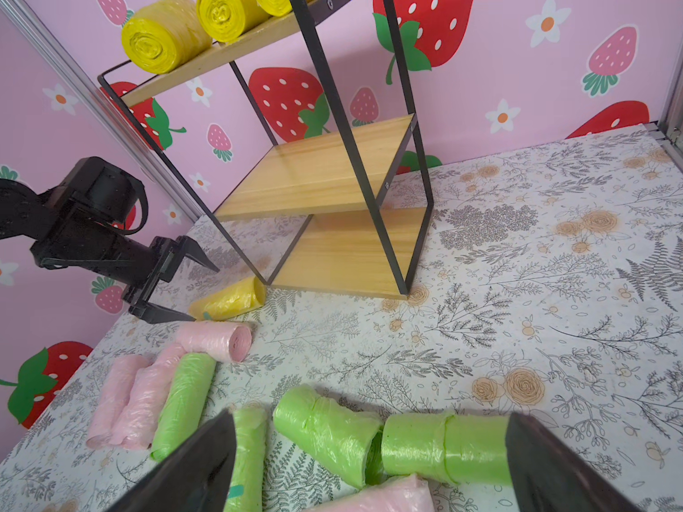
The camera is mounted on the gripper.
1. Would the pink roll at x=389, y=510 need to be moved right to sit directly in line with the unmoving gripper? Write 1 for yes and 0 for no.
0
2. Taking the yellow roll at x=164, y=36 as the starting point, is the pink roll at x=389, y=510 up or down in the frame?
down
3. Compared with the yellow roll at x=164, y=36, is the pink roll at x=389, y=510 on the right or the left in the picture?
right
